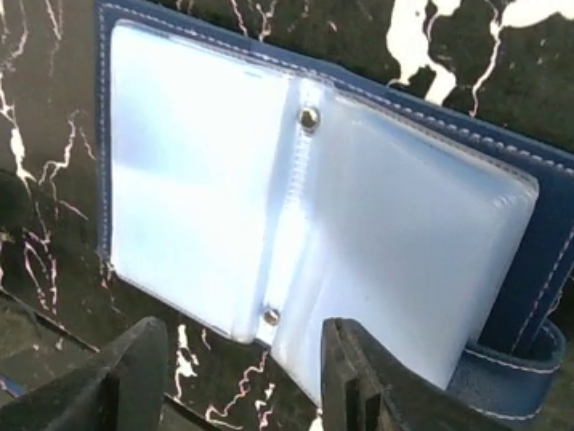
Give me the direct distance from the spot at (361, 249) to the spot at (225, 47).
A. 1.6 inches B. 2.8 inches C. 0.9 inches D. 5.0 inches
B.
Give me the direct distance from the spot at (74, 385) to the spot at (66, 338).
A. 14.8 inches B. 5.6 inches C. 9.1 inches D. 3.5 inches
C.
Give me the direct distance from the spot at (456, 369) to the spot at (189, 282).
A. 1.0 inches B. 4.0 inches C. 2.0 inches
B.
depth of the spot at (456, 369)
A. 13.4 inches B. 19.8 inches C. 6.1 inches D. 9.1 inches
C.
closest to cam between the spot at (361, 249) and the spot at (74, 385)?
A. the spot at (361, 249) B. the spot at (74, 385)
B.
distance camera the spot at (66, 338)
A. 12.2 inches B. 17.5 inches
A.
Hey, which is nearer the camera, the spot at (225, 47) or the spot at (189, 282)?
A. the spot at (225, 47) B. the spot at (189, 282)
A.
